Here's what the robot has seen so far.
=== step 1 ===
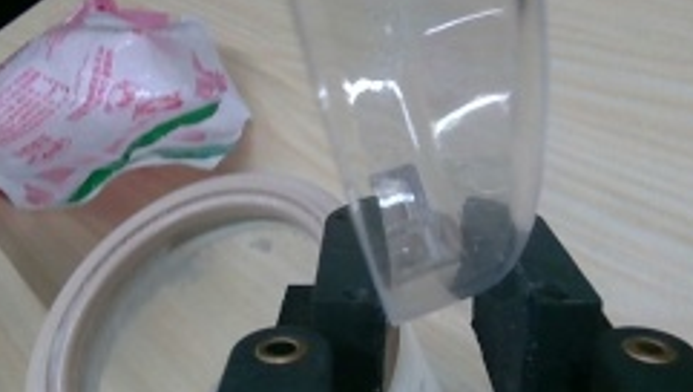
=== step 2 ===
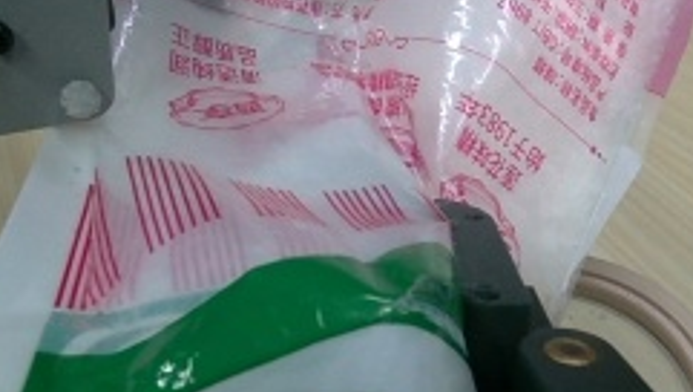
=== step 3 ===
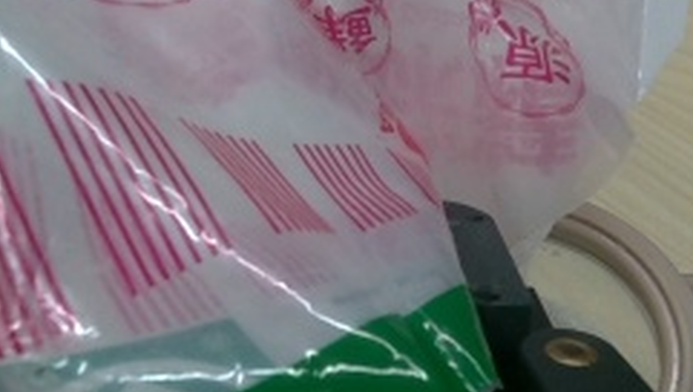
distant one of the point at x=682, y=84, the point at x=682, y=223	The point at x=682, y=84.
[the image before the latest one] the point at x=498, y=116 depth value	172 millimeters.
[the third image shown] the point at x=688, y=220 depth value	241 millimeters.
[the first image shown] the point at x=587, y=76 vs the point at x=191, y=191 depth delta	110 millimeters.
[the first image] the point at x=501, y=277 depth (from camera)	87 millimeters.
